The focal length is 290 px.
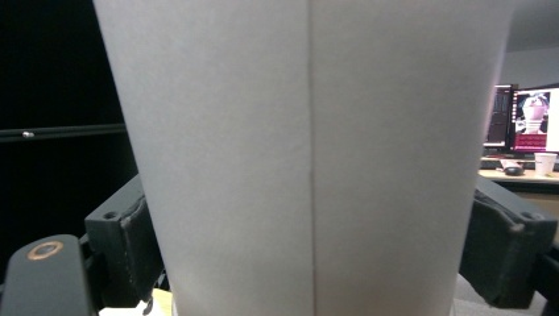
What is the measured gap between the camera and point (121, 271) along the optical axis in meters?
0.067

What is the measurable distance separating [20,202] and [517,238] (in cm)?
125.7

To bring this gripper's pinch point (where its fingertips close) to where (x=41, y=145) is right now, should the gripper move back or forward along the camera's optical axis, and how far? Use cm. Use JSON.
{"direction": "forward", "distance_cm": 86.7}

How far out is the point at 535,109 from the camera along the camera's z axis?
1537 mm

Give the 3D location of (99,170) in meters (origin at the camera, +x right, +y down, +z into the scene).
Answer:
(-0.748, 0.053, 1.189)

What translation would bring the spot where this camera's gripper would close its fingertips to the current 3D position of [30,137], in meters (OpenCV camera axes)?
(-0.827, -0.073, 0.827)

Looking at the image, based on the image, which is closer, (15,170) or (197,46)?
(197,46)

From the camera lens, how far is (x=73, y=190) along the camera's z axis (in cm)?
109.1

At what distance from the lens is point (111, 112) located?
1.255 metres

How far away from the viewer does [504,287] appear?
66mm

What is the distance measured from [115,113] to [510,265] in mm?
1457

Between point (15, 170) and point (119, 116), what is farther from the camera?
point (119, 116)

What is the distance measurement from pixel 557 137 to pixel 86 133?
2.245 m

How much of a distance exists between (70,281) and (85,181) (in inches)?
51.43

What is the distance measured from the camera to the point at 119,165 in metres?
1.275

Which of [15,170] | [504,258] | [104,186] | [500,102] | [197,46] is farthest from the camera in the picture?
[500,102]

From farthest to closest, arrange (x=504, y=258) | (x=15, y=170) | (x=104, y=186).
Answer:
(x=104, y=186)
(x=15, y=170)
(x=504, y=258)

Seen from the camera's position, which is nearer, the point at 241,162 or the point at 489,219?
the point at 241,162

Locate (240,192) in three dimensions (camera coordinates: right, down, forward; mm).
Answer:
(-6, 6, 48)

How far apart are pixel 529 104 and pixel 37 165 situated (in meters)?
2.290

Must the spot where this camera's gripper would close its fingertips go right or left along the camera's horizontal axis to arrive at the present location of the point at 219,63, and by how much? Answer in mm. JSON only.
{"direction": "left", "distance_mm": 17}

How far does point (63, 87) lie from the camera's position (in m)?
1.074

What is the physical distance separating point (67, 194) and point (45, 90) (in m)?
0.386

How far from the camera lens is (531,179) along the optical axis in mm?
1006

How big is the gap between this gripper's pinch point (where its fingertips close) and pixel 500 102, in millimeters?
1957

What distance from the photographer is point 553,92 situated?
4.910 feet

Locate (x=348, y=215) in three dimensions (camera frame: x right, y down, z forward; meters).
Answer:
(0.012, 0.010, 0.047)
